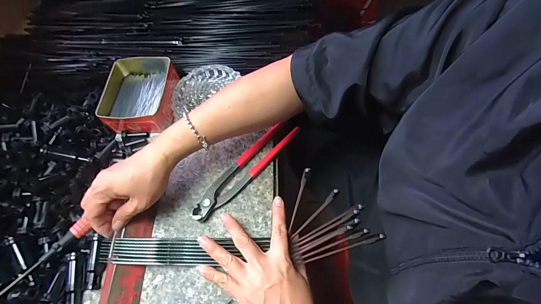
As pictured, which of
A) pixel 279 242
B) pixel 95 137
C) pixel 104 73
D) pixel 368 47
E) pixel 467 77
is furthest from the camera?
pixel 104 73

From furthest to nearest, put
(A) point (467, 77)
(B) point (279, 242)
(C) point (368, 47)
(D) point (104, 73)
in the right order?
(D) point (104, 73) → (B) point (279, 242) → (C) point (368, 47) → (A) point (467, 77)

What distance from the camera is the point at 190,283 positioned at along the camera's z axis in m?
0.339

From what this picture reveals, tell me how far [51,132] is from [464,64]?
0.515 m

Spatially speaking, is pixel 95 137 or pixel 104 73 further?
pixel 104 73

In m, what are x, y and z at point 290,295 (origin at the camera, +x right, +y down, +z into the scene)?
(0.022, 0.154, 0.293)

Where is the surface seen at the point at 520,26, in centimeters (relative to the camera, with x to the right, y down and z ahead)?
(17.0, -8.5, 18.5)

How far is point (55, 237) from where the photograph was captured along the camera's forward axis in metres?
0.356

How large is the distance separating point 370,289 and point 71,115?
0.520m

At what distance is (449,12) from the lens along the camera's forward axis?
224 mm

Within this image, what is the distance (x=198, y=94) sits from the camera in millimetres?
467

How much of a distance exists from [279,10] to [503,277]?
19.99 inches

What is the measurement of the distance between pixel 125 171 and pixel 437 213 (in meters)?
0.324

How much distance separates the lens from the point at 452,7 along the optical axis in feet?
0.728

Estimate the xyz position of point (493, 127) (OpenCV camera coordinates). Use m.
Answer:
(0.161, -0.018, 0.196)

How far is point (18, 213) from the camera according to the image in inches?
13.86

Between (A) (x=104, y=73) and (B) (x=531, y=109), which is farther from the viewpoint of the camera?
(A) (x=104, y=73)

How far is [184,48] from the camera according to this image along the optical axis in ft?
1.659

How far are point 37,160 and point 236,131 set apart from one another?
30.0cm

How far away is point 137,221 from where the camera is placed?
0.361 m

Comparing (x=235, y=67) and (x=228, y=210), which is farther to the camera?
(x=235, y=67)

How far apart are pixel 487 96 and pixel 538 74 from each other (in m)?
0.032

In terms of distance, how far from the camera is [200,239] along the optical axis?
1.110 feet
